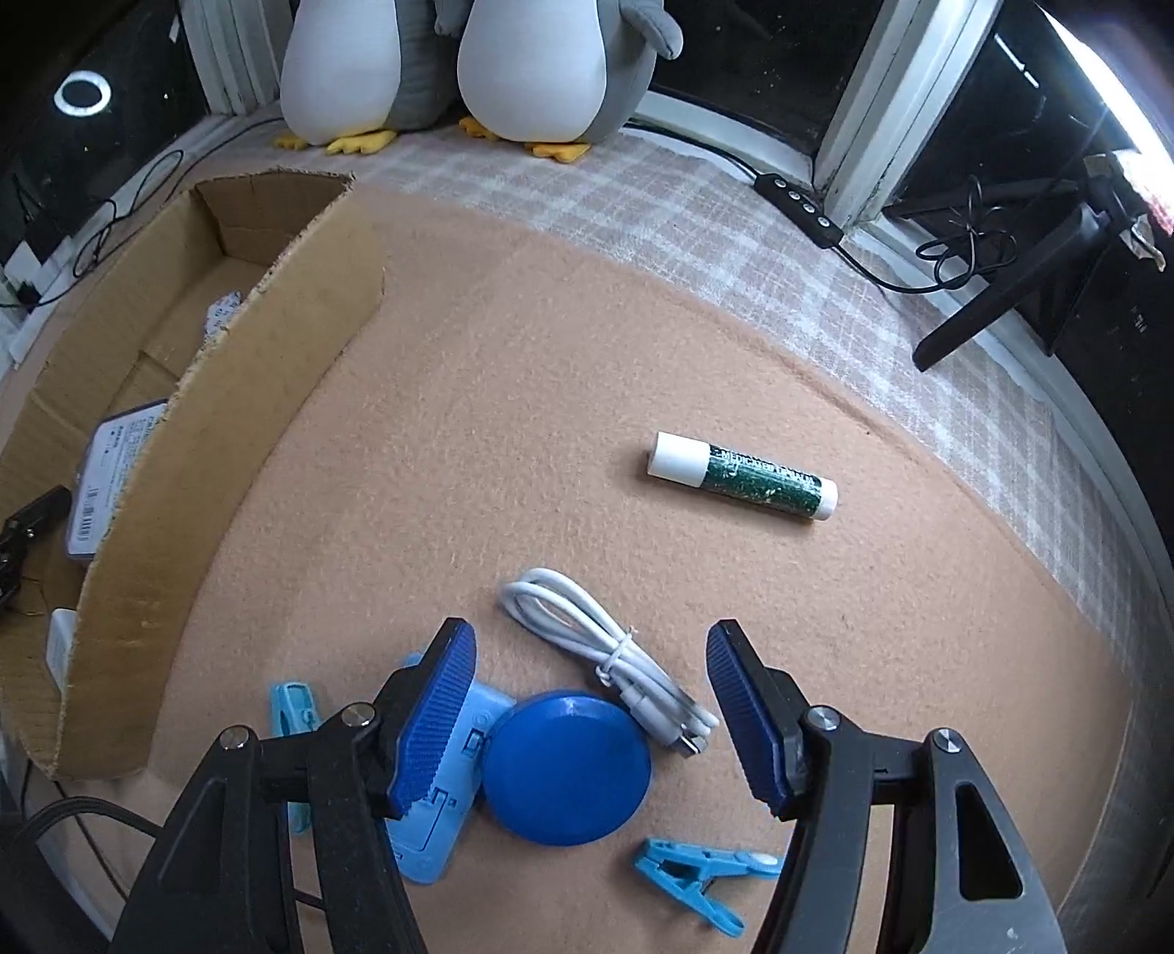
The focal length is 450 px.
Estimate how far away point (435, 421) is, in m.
0.159
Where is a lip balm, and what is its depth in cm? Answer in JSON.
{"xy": [745, 477], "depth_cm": 14.7}
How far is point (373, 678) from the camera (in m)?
0.130
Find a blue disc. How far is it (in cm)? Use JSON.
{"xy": [565, 767], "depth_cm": 11.2}
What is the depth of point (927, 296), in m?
0.225
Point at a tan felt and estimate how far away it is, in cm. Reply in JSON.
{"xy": [513, 411], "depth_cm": 16.3}
